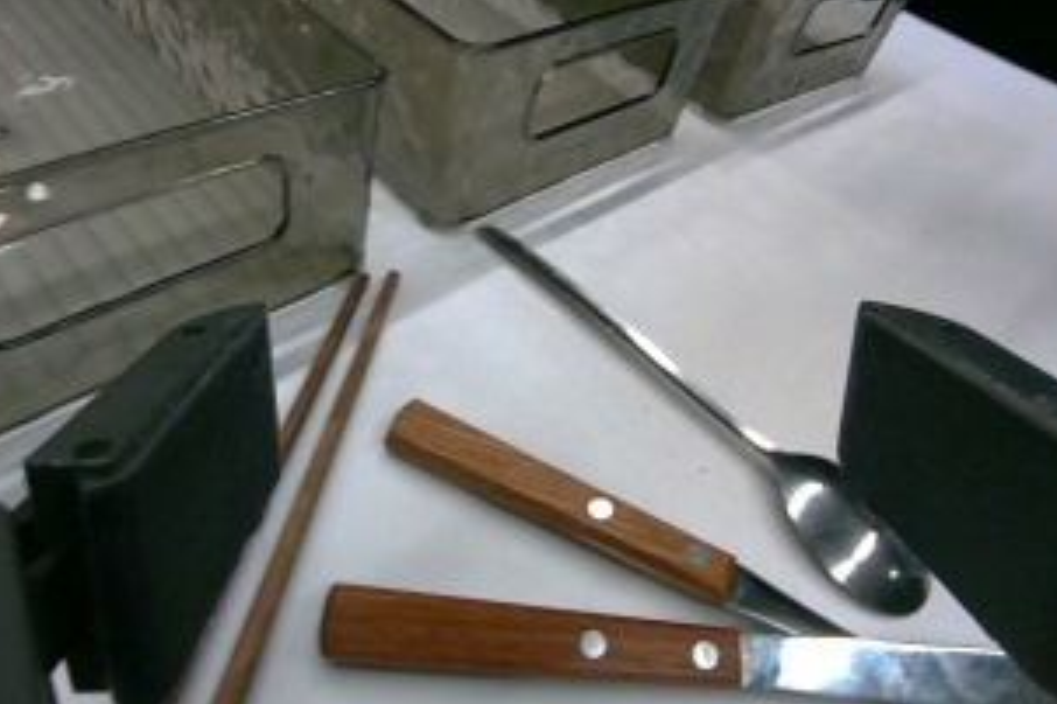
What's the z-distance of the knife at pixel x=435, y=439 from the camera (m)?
About 0.209 m from the camera.
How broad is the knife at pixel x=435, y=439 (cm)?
My estimate is 1.5 cm.
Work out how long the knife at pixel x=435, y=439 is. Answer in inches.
Around 4.9 in long.
